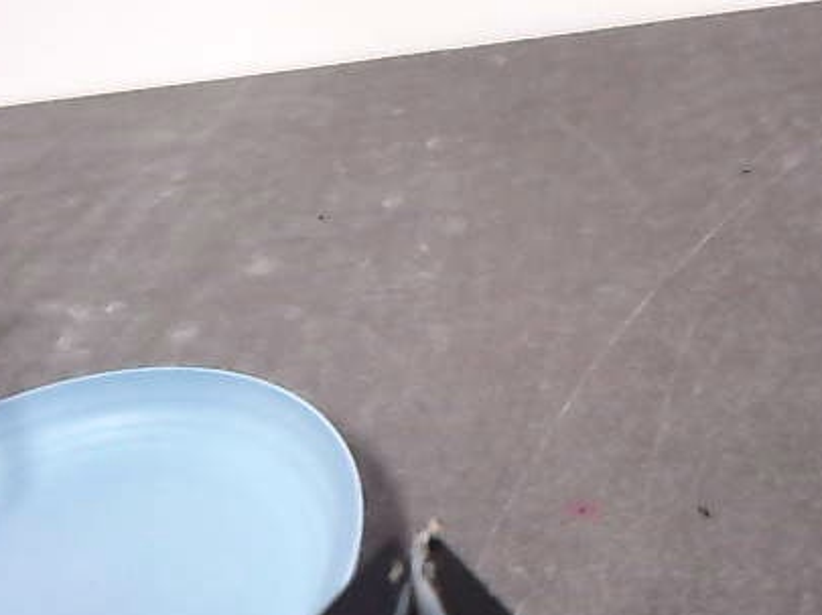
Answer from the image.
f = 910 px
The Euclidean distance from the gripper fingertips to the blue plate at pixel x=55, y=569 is 8.5 inches.
